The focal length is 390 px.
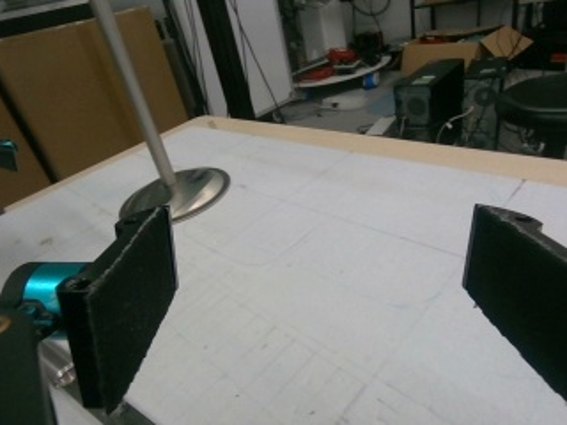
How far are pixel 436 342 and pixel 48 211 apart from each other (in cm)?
54.6

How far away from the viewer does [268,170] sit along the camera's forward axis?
1.663 feet

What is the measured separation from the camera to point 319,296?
295 millimetres

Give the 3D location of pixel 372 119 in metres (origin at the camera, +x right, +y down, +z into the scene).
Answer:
(0.559, -0.582, 2.413)

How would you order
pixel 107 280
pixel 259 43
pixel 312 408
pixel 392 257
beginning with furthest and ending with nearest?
pixel 259 43
pixel 392 257
pixel 312 408
pixel 107 280

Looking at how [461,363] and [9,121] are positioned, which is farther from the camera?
[9,121]

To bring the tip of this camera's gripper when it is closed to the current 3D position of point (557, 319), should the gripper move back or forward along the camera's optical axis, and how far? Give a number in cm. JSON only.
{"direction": "back", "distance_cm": 4.3}

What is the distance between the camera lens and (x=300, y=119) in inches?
106.84

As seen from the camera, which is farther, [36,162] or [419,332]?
[36,162]

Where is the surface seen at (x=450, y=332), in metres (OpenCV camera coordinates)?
(0.106, 0.076, 0.243)

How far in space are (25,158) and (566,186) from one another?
6.625ft

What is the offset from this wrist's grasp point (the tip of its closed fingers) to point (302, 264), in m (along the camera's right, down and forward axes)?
(0.008, 0.038, 0.218)

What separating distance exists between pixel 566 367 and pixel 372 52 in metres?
3.415

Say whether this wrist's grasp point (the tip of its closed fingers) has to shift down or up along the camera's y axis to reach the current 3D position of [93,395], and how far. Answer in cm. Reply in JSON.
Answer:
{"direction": "down", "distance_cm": 2.5}

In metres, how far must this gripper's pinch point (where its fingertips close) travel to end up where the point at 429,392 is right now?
0.157

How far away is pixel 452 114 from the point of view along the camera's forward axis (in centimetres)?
177.0

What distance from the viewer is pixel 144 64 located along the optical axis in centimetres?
196.8

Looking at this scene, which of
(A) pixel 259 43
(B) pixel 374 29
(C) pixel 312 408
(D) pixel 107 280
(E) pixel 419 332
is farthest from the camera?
(B) pixel 374 29

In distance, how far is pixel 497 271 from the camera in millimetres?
88

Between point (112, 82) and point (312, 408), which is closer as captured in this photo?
point (312, 408)

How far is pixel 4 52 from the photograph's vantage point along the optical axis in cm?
153.8

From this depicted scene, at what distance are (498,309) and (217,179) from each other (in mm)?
443

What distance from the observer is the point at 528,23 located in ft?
8.557

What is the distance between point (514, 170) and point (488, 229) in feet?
1.127

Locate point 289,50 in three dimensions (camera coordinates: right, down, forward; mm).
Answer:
(49, -1307, 3097)

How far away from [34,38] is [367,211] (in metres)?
1.827

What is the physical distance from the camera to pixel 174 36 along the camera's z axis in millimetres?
2010
